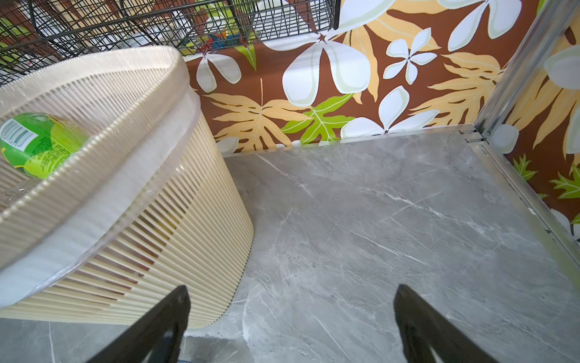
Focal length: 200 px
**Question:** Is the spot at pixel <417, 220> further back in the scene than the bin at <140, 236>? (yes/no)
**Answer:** yes

